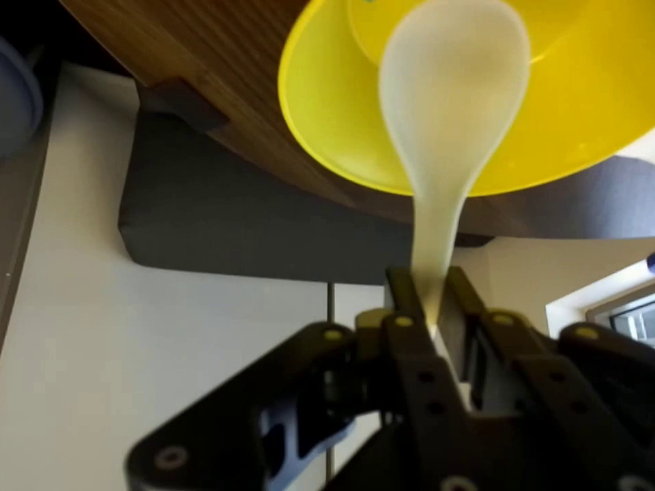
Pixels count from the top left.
Which sits closer to the camera, the spoon at (455,78) or the spot at (623,358), in this frame?
(1) the spot at (623,358)
(2) the spoon at (455,78)
Answer: 1
how far away is the spot at (105,249) from the spoon at (455,78)
(1) 364.5 cm
(2) 172.3 cm
Answer: 2
So how far away from us is the spot at (19,234) in this picture?
(1) 166.3 cm
(2) 252.9 cm
Answer: 1
Camera distance of the spot at (105,249)?
(1) 167.4 cm
(2) 104.9 cm
Answer: 1
How far into the scene is the spot at (610,430), counting from the camera?
(1) 2.9 cm
(2) 4.8 cm
(3) 8.1 cm
(4) 1.7 cm
Answer: 3
Nearer to camera: the spot at (242,105), or the spot at (164,264)?
(1) the spot at (242,105)
(2) the spot at (164,264)
Answer: 1
How far into the scene is the spot at (378,111), counting from the camera?
(1) 28.8 cm
(2) 62.4 cm
(3) 13.3 cm
Answer: 1
So how far is the spot at (378,111) from the spot at (19,234)?
(1) 338.5 cm
(2) 172.7 cm
Answer: 2
